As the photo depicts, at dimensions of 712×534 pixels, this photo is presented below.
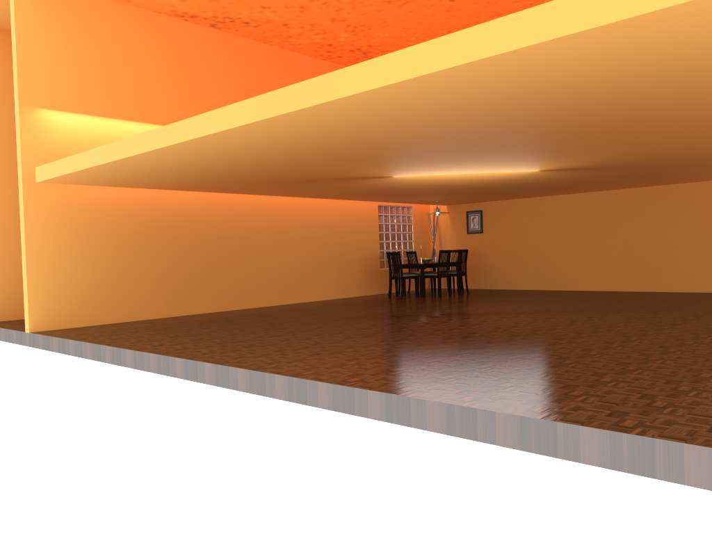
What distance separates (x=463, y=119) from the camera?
14.3 feet

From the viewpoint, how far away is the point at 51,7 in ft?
24.4

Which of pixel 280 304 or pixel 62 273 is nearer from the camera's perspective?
pixel 62 273

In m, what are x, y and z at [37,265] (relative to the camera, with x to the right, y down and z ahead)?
(-3.77, -0.01, 7.30)

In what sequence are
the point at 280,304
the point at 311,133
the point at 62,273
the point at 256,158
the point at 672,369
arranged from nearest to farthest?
the point at 672,369
the point at 311,133
the point at 256,158
the point at 62,273
the point at 280,304

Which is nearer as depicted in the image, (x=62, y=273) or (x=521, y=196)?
(x=62, y=273)

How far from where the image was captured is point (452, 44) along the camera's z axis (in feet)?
10.2

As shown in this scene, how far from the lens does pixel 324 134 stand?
473 centimetres

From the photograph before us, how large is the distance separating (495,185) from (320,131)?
5.04 m

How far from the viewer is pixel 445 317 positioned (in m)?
7.31

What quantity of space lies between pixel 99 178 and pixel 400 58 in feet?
15.0

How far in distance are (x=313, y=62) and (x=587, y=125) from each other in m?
6.84

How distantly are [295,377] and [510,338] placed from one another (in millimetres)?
2254

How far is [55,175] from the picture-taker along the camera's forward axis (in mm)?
6517

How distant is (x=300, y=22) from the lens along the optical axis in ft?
29.5

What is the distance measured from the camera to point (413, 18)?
8995 mm

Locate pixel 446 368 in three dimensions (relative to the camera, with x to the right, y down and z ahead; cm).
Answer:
(61, 68, 413)

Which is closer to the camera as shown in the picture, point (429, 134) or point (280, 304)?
point (429, 134)

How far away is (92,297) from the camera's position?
778cm

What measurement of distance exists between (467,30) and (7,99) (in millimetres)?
8225

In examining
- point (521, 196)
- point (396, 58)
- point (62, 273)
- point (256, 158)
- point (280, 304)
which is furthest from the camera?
point (521, 196)

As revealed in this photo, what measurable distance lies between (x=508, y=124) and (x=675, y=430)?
2.64 m

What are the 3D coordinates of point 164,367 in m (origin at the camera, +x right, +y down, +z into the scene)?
(-1.60, 0.84, 5.15)
